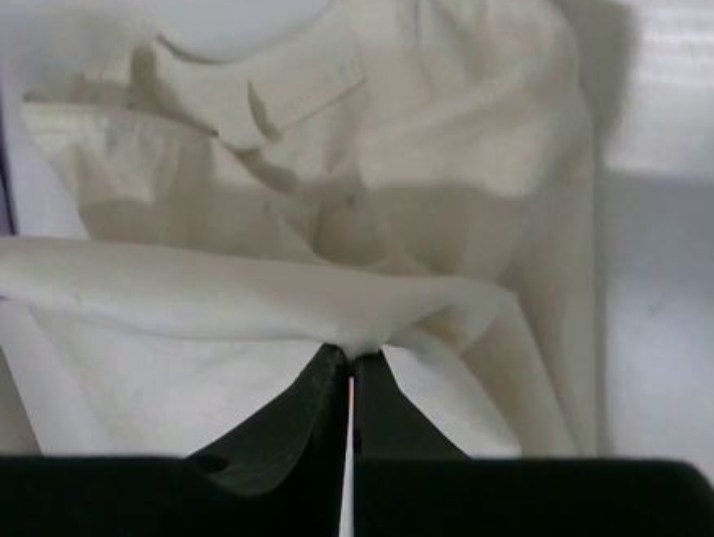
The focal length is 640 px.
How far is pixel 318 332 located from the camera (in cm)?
14.8

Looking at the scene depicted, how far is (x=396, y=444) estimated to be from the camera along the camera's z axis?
0.08m

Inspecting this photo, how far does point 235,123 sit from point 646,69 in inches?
6.34

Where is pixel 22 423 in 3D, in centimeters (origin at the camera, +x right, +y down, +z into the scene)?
(-40.8, 18.9, 79.0)

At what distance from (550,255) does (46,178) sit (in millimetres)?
371

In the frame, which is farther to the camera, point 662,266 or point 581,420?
point 581,420

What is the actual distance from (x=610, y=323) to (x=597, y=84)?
68 millimetres

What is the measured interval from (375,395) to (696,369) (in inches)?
4.44

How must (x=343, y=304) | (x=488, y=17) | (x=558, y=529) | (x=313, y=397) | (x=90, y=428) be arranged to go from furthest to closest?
(x=90, y=428) → (x=488, y=17) → (x=343, y=304) → (x=313, y=397) → (x=558, y=529)

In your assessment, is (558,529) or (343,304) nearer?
(558,529)

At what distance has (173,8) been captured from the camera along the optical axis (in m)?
0.27

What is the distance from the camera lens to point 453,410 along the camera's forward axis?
171 millimetres

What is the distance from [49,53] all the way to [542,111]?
31.0 centimetres

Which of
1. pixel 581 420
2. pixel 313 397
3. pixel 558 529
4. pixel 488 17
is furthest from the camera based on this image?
pixel 581 420

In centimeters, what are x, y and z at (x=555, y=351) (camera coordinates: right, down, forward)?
(5.9, 2.5, 19.0)

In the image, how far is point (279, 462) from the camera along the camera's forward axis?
0.07 m

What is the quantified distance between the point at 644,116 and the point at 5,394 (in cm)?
80.4

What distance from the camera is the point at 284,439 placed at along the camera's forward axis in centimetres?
8.6

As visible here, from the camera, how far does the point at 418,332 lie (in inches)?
6.36

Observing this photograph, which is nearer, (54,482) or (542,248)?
(54,482)

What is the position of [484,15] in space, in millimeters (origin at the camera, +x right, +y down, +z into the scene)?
(35, -68, 171)

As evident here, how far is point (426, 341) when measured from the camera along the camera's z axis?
16.2 cm

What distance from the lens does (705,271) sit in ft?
0.52
